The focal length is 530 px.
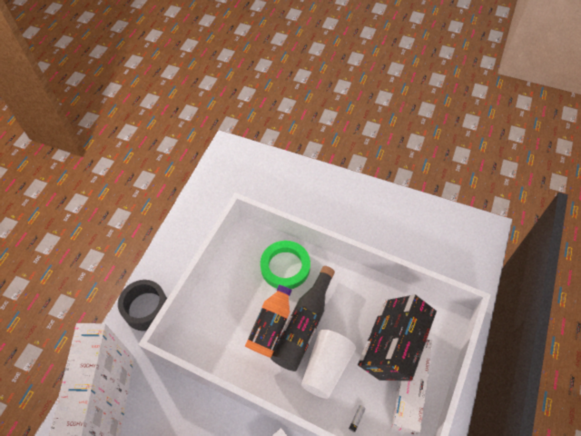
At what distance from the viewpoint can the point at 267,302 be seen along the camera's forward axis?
1066 mm

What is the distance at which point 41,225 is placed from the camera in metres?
2.336

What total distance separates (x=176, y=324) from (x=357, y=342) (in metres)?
0.388

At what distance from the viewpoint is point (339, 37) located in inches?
115.95

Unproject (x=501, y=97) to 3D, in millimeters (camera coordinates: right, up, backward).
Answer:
(1067, 608, -2698)

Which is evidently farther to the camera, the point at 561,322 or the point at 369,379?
the point at 561,322

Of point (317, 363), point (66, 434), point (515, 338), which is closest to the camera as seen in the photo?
point (66, 434)

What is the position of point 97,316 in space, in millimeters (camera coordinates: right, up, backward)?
(-764, -390, -2114)

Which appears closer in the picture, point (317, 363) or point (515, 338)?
point (317, 363)

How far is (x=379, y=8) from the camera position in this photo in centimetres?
306.9

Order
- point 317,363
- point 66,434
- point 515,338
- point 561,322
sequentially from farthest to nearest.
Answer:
point 561,322 > point 515,338 > point 317,363 > point 66,434

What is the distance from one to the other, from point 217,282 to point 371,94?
1.805 metres

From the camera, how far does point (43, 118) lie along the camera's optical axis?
7.742 ft

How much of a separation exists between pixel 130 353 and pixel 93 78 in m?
2.112

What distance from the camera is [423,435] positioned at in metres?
1.027

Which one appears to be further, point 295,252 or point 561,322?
point 561,322

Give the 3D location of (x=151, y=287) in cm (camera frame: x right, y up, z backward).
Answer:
(-30.2, -15.1, -115.9)

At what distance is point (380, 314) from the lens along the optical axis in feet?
3.633

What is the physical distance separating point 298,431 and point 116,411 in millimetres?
348

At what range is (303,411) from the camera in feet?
3.456

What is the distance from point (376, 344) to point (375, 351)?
0.70 inches

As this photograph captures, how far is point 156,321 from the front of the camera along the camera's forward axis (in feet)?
3.538

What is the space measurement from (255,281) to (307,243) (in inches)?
5.95
